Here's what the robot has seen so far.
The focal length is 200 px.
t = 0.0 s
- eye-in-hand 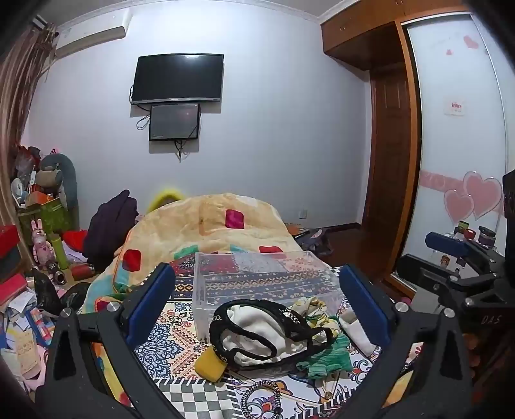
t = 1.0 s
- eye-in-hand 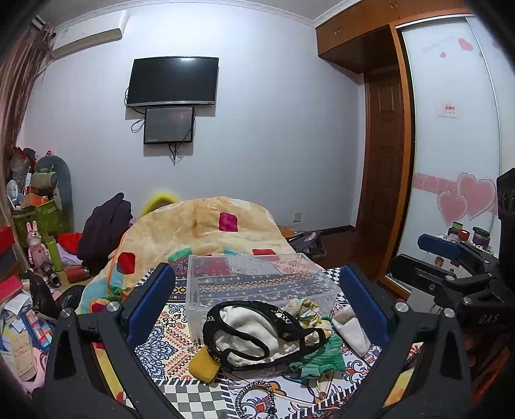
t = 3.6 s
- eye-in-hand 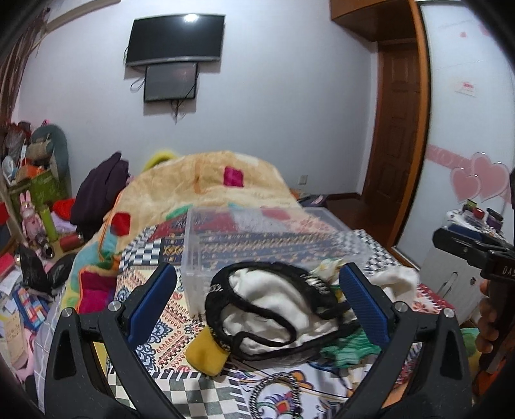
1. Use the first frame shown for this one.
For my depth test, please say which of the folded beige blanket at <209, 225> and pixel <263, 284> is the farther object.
folded beige blanket at <209, 225>
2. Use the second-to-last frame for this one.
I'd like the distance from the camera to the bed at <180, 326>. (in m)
0.28
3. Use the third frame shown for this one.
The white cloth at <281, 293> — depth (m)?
0.17
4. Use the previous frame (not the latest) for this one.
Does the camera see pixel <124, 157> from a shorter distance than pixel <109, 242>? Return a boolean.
False
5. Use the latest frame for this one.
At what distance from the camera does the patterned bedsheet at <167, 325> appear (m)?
0.19
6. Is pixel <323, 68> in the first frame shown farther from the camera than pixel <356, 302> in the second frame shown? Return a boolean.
True
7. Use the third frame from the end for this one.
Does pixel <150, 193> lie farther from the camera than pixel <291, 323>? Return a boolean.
True
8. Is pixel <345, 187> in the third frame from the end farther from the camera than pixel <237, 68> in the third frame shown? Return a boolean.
True
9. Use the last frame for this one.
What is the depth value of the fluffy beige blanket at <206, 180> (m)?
0.74
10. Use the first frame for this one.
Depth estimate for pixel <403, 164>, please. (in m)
1.60
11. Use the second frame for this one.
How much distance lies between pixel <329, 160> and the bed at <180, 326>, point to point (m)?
2.09
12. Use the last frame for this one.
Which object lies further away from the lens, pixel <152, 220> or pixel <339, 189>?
pixel <339, 189>
